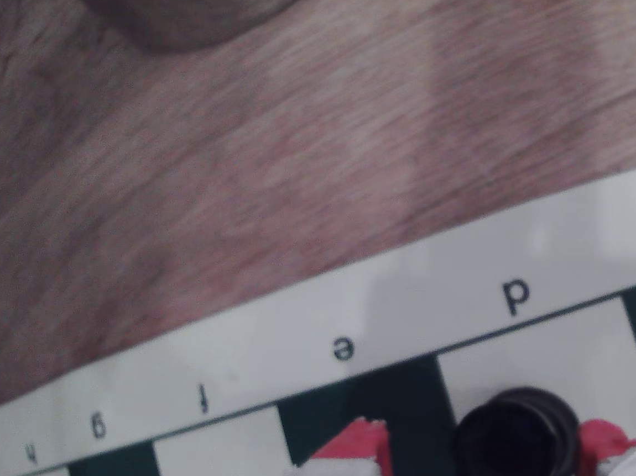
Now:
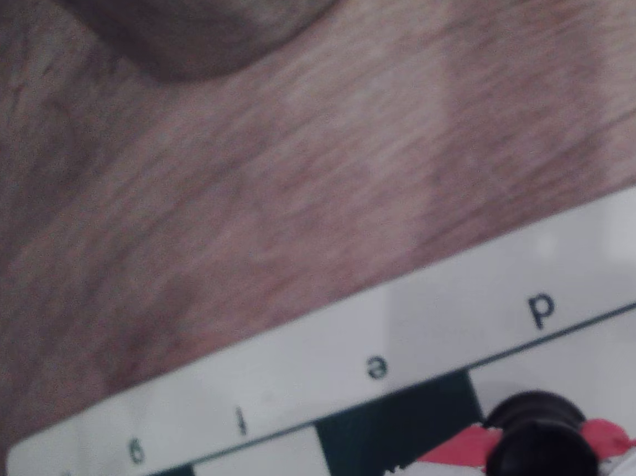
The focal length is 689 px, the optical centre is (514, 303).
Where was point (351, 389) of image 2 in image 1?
[315, 369]
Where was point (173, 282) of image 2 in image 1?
[144, 254]
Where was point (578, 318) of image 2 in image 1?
[553, 306]
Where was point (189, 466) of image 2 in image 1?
[150, 442]
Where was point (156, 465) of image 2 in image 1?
[117, 440]
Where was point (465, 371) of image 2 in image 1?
[433, 356]
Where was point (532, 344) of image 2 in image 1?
[504, 331]
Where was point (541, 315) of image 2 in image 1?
[516, 301]
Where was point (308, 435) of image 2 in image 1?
[269, 415]
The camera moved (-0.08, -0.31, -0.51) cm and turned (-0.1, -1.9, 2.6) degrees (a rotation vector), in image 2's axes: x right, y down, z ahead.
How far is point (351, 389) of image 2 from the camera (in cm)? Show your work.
Same point in image 1: (315, 369)
Lens distortion: too large to triangulate
Depth by eye ~ 14.4 cm
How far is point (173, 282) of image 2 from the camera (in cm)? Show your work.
Same point in image 1: (144, 254)
Lens distortion: too large to triangulate
Depth by eye ~ 15.8 cm
